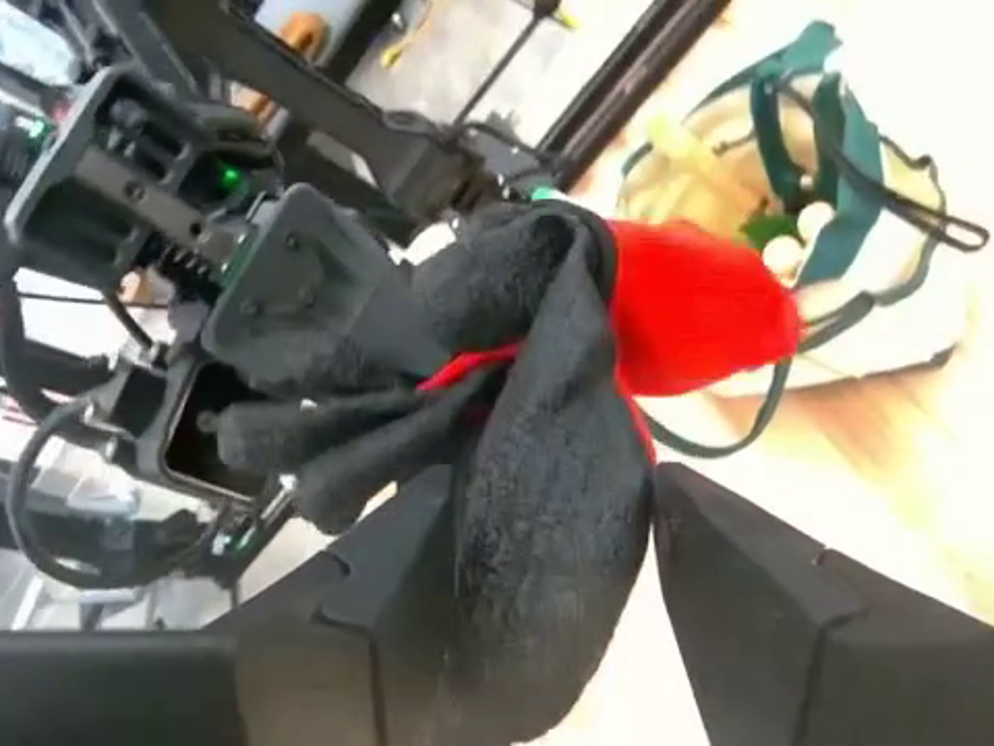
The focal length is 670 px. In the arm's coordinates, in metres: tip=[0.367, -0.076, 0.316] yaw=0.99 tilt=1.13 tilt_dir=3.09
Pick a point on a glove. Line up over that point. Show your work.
Glove: at (539, 543)
Where the gripper would land: (558, 490)
Offset right in the picture ≈ 0.001 m
Offset up in the picture ≈ -0.010 m
Picture right, in the arm's axes = (cos(yaw), sin(yaw)) = (cos(0.99), sin(0.99)) = (0.549, 0.836)
Picture up, in the arm's axes = (-sin(yaw), cos(yaw)) = (-0.836, 0.549)
Move = offset right · picture right + offset up · picture up = 0.001 · (0.549, 0.836) + (-0.010) · (-0.836, 0.549) = (0.009, -0.005) m
Target = tip + move = (0.367, -0.076) + (0.009, -0.005) = (0.376, -0.081) m
Distance to move = √(0.009² + (-0.005)²) = 0.010 m
Lined up before moving (within 0.02 m)? 0.010 < 0.02, so yes
